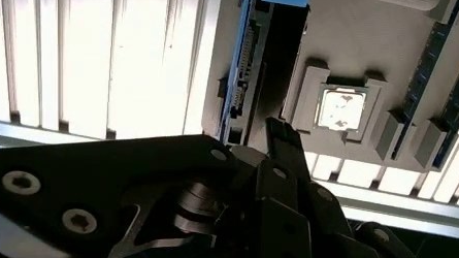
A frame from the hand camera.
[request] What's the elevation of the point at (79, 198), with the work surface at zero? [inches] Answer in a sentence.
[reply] It's 10.0 inches up.
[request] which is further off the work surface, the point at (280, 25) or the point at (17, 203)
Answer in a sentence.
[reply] It's the point at (17, 203).
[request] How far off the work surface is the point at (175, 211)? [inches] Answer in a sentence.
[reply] It's 9.0 inches up.
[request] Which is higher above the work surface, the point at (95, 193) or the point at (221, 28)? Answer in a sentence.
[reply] The point at (95, 193) is higher.
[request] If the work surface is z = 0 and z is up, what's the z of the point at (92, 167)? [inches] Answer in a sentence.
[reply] Its height is 9.5 inches.
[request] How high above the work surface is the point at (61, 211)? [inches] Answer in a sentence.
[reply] Its height is 10.2 inches.
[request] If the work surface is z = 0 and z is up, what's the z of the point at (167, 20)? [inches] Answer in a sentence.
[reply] It's 0.0 inches up.
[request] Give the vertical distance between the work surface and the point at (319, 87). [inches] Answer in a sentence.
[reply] It's 0.6 inches up.
